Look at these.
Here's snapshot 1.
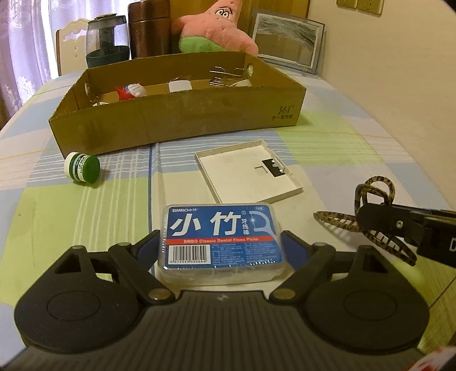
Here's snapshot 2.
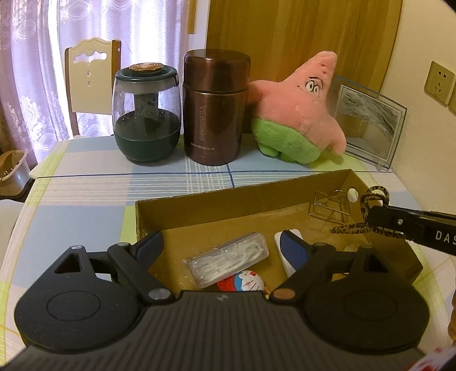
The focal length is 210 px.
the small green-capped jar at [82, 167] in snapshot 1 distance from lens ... 18 cm
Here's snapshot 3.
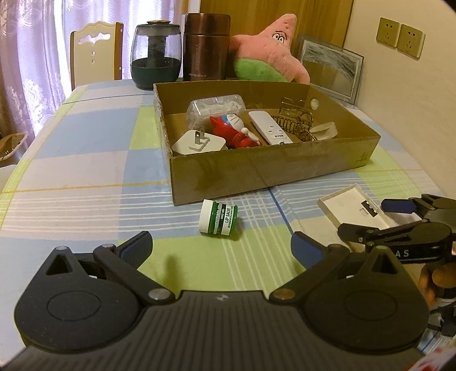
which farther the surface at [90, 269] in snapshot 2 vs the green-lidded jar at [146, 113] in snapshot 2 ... the green-lidded jar at [146, 113] in snapshot 2
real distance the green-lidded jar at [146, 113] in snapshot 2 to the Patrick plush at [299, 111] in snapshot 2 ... 25 cm
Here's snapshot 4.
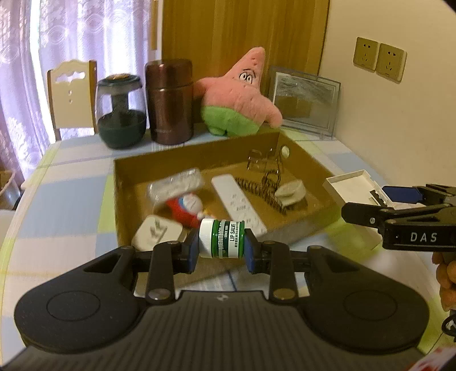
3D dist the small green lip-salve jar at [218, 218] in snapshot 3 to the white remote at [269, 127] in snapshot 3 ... 20 cm
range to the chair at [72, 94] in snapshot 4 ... 85 cm
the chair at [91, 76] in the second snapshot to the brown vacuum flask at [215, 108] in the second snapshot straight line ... 86 cm
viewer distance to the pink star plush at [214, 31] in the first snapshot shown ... 41 cm
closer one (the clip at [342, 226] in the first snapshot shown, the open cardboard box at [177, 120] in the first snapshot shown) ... the clip
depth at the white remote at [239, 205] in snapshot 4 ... 32 cm
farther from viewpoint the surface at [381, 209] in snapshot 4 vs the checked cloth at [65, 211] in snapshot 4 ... the checked cloth at [65, 211] in snapshot 4
